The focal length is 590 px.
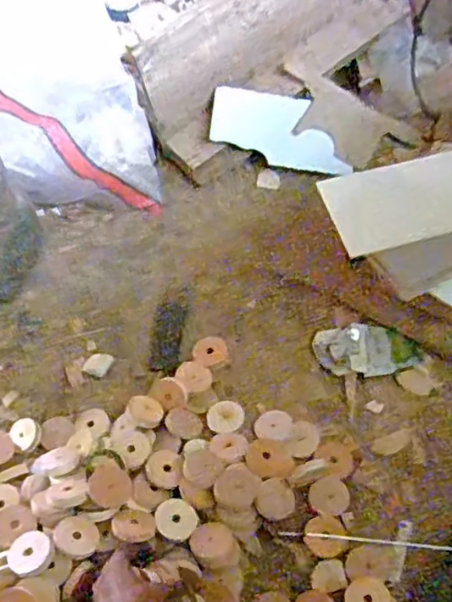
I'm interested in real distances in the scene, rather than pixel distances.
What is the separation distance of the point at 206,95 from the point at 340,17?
293 mm

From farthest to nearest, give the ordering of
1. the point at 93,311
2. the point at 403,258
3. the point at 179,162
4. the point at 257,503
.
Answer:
the point at 179,162
the point at 93,311
the point at 403,258
the point at 257,503

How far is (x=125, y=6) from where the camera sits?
118.7cm

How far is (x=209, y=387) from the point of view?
828 millimetres

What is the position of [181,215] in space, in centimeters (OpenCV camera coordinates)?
(-7.7, -13.6, 105.2)

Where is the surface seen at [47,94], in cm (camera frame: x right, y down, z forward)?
(-27.7, -30.7, 98.1)

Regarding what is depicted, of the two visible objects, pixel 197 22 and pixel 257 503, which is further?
pixel 197 22

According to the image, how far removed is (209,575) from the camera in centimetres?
65.2

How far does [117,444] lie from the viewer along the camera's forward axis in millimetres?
743

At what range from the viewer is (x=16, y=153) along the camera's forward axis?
1035 mm

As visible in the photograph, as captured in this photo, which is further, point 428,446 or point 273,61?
point 273,61

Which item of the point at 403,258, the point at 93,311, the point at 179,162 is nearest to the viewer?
the point at 403,258

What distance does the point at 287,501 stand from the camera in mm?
705

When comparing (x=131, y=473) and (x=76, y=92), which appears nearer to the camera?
(x=131, y=473)

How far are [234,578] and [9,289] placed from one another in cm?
55.6

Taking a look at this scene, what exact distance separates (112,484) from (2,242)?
16.12 inches

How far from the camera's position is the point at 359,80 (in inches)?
44.04

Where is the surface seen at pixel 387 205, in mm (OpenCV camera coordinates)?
(211, -116, 812)

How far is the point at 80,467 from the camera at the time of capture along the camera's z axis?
2.340 ft

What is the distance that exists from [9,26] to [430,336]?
85.9 cm

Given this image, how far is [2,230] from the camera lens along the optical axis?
2.901 feet

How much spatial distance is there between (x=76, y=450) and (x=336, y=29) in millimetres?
867

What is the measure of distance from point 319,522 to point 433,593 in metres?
0.154
